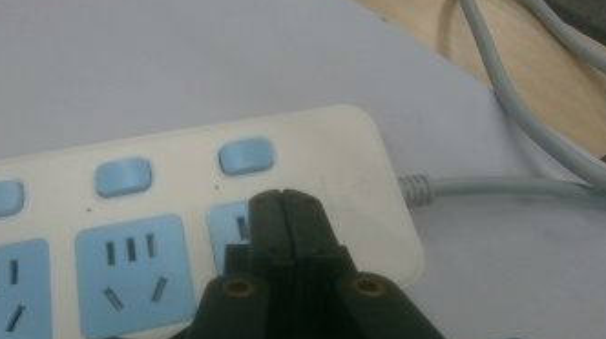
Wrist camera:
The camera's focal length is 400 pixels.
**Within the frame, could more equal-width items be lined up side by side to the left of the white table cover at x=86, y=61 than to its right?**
no

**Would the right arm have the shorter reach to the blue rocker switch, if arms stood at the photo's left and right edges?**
no

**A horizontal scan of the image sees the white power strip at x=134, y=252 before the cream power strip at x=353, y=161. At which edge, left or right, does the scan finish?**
right

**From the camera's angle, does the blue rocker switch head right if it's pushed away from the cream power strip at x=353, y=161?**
no

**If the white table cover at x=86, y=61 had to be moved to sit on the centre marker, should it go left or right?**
right

